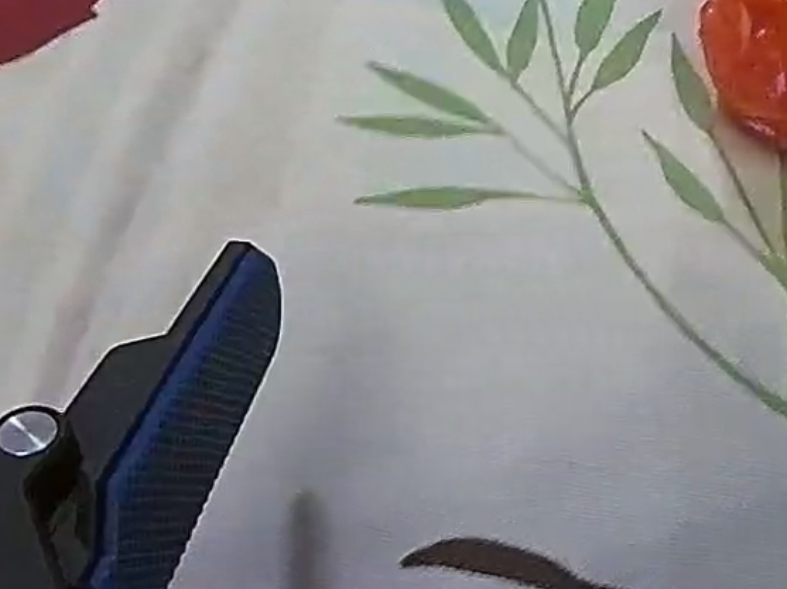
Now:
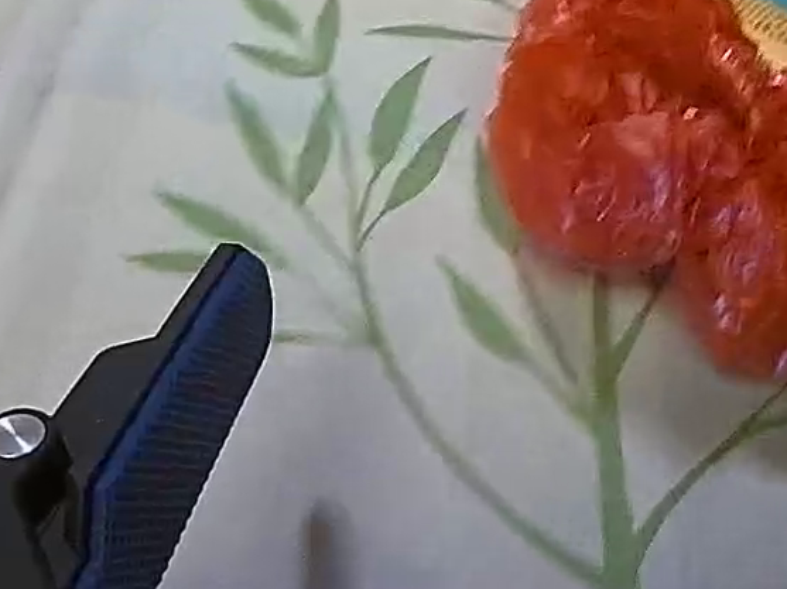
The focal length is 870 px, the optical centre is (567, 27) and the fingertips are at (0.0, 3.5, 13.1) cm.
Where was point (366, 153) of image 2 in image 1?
[572, 41]
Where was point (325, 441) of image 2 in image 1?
[544, 284]
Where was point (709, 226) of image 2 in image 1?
out of view
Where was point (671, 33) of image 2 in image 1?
out of view
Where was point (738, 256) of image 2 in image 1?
out of view
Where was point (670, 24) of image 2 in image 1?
out of view
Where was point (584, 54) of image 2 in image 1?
out of view
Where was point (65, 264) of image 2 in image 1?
[276, 128]
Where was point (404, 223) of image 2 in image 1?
[610, 102]
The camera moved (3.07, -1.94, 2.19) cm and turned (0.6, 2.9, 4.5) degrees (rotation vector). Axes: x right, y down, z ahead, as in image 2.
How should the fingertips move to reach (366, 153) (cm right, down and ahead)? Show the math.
In image 1: (572, 41)
Lens distortion: small
With the camera's turn undone = (572, 41) rotated by (-0.6, -2.9, -4.5) degrees = (529, 51)
Disparity in x = 529 - 366 = 163 px
Pixels from centre = 529 - 567 = -38 px
Depth = (focal length * move right - pixels from centre * move ahead) / disparity = (870 * 3.07 - (-38) * 2.19) / 163 = (2670.9 - (-83.22)) / 163 = 2754.12 / 163 = 16.9 cm
Right of the camera = (x - centre x) * depth / focal length = (366 - 567) * 16.9 / 870 = -3.9 cm
Down from the camera = (y - centre y) * depth / focal length = (153 - 27) * 16.9 / 870 = 2.4 cm
Offset = (right, down, depth) - fingertips = (-3.9, 2.4, 16.9) - (0.0, 3.5, 13.1) = (-3.9, -1.1, 3.8) cm
Would closing now pinch that exact spot? no
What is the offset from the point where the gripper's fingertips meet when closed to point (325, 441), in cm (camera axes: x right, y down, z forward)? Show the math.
In image 1: (544, 284)
Lens distortion: too large to triangulate
Depth: about 12.4 cm
Right of the camera: about -3.9 cm
Down from the camera: about 6.6 cm
Offset = (right, down, depth) - fingertips = (-3.9, 6.6, 12.4) - (0.0, 3.5, 13.1) = (-3.9, 3.1, -0.7) cm
Would closing now pinch that exact spot? no
